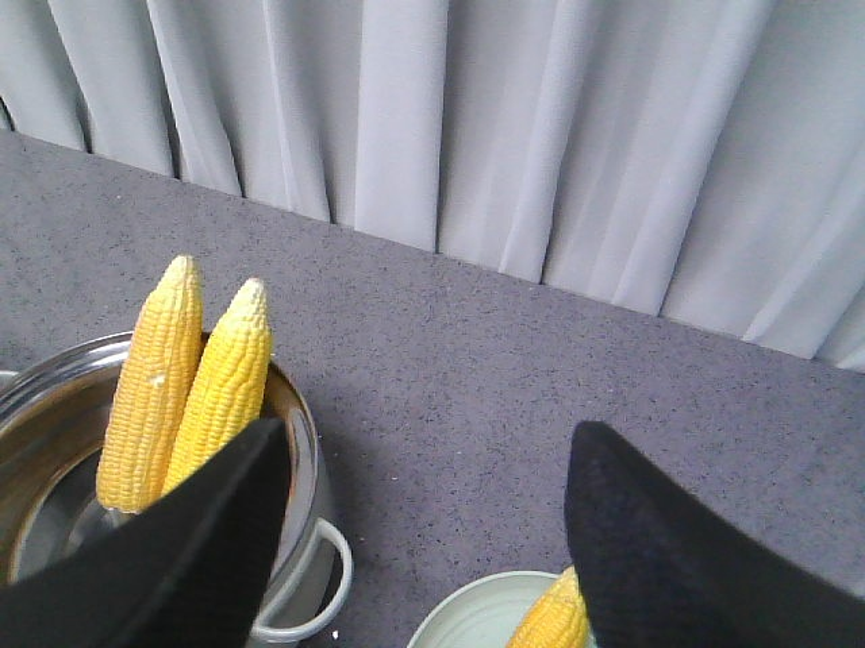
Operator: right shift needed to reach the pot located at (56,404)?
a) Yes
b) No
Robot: b)
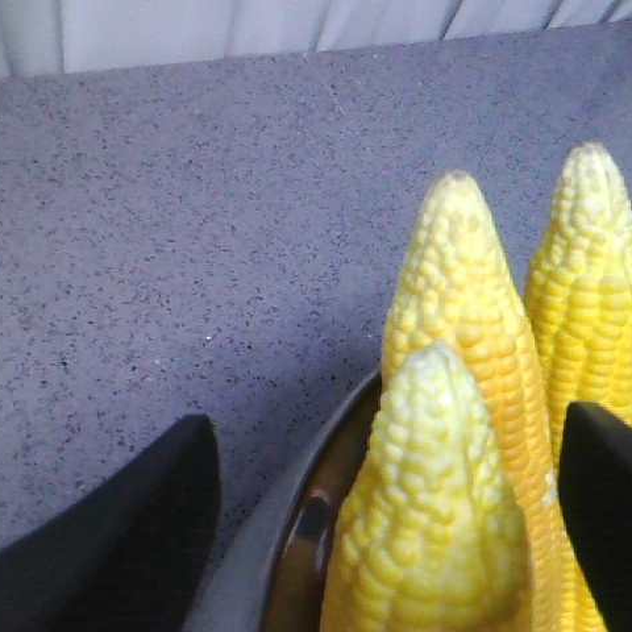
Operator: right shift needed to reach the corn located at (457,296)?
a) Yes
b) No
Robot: a)
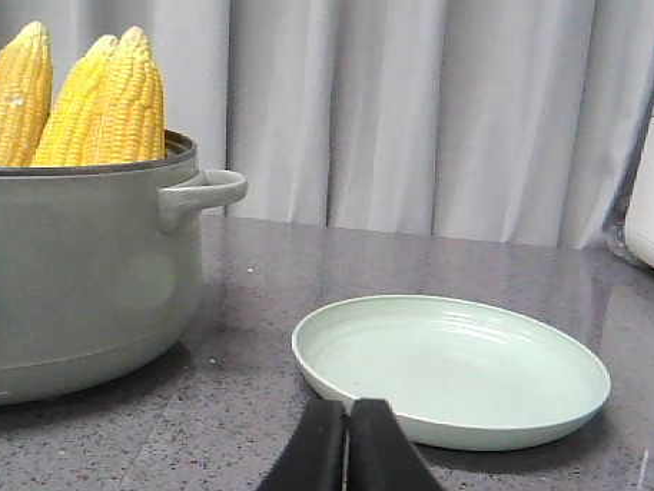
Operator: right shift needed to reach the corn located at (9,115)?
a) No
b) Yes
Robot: a)
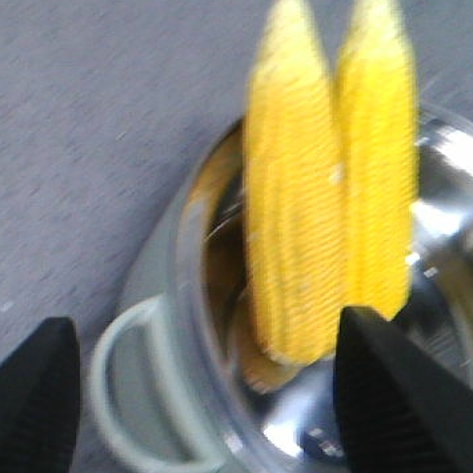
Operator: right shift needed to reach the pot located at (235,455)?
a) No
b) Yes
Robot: b)
